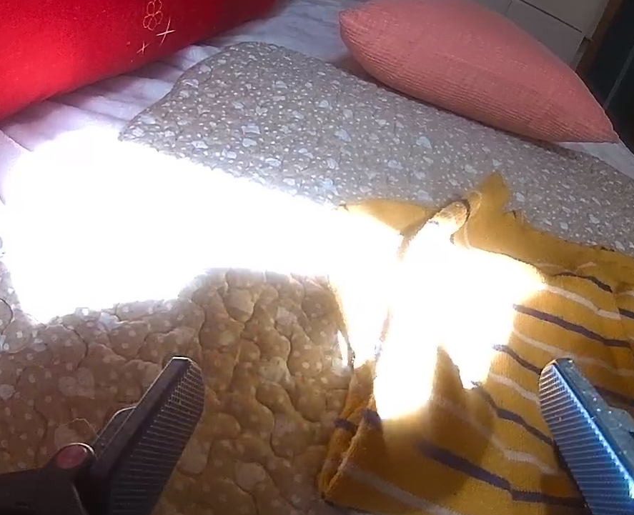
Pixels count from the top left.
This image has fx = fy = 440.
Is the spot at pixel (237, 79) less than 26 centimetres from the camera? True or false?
False.
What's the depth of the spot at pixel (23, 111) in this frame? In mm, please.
Around 311 millimetres.
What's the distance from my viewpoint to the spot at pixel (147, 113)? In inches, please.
Around 14.0 inches.
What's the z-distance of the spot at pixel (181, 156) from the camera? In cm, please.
Around 32.3 centimetres.
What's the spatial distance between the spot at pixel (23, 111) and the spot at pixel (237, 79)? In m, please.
Around 0.229 metres.
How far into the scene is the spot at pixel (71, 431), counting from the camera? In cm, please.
Around 15.2 centimetres.
